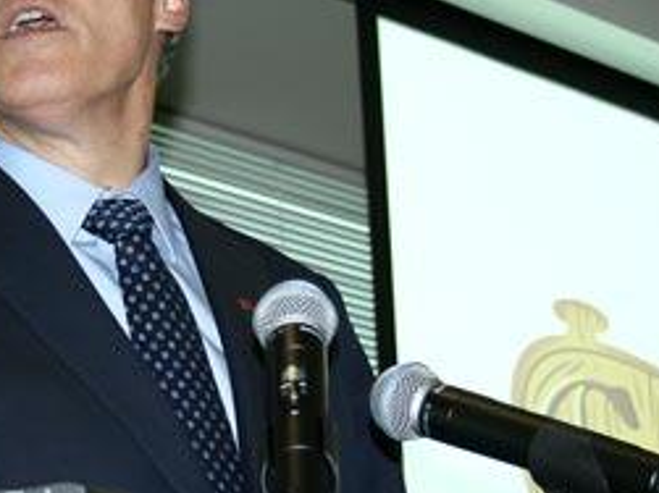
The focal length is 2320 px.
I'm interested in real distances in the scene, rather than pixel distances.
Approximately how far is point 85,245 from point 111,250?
3 cm

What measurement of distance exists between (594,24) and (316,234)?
1241mm

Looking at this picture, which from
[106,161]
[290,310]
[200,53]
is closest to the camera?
[290,310]

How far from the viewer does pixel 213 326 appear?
2.19 meters

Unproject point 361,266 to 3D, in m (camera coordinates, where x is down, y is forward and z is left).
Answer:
(0.05, 5.96, -0.08)

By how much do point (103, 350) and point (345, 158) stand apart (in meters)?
3.97

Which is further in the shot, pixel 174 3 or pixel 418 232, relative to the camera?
pixel 418 232

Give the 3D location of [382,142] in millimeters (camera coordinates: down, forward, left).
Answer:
(-193, 4348, -98)

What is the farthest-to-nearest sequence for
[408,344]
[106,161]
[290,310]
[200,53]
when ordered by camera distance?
[200,53] > [408,344] > [106,161] > [290,310]

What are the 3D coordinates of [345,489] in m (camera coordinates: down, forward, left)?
(0.23, 2.17, -0.01)

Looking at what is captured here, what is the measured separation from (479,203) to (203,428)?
8.55 ft

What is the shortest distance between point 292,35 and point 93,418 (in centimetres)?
336

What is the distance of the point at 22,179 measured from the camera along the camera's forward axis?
2229 mm

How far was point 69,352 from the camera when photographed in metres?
1.94

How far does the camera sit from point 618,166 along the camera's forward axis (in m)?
4.93

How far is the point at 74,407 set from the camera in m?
1.90

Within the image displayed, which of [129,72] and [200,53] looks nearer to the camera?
[129,72]

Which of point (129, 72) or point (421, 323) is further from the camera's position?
point (421, 323)

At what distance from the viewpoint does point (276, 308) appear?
69.8 inches

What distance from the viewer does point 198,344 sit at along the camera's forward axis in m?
2.11

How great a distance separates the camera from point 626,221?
485 centimetres

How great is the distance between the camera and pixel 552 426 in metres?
1.77

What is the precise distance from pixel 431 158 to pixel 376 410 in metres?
2.66
